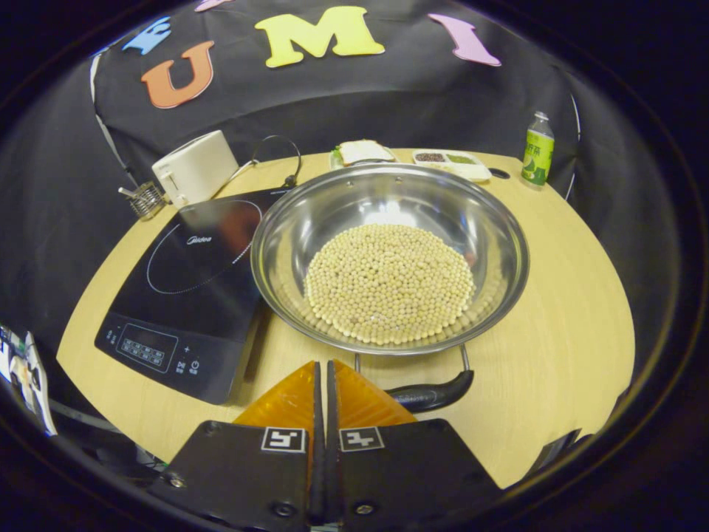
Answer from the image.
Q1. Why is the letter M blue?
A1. It isn't; the M is yellow.

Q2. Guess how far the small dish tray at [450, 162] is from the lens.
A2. 45.1 centimeters.

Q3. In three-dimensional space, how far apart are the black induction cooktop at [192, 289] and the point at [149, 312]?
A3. 6.8 centimeters.

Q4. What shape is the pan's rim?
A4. Round

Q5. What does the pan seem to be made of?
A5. The pan seems to be made of shiny metal, probably stainless steel.

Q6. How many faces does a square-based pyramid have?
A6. Five faces

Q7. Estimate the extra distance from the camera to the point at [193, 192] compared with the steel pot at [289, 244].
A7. 14.8 centimeters.

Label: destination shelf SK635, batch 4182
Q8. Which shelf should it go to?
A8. Shelf SK635

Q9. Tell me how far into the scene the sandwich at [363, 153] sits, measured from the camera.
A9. 46.9 centimeters.

